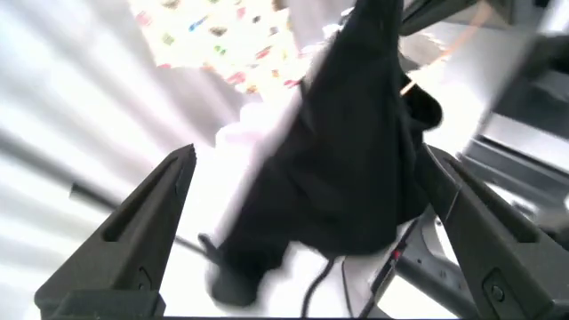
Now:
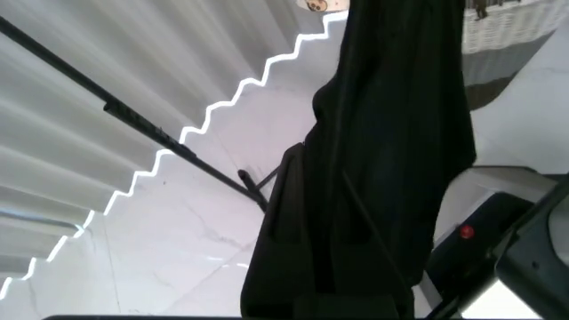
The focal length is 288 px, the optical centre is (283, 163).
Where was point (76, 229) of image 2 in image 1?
out of view
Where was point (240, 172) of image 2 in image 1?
[202, 236]
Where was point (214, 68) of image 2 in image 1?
[168, 142]
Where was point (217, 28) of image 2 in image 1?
[168, 107]
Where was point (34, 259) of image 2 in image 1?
out of view
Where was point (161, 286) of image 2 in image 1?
out of view
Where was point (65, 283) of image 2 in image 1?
out of view
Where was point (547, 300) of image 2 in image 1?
[429, 283]
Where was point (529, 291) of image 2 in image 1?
[417, 279]
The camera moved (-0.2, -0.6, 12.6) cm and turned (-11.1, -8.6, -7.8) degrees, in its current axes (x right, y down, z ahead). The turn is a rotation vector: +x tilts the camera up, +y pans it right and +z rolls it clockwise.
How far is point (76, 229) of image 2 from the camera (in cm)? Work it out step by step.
Same point in image 1: out of view, so can't triangulate
Estimated depth ≈ 148.5 cm
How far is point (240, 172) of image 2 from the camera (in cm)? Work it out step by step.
Same point in image 1: (202, 236)
Lens distortion: small
Without the rotation = (202, 236) rotated by (11.1, 8.6, 7.8) degrees = (244, 169)
Parallax in x = 244 - 240 = 4 px, too small to triangulate
Estimated depth ≈ 128.7 cm
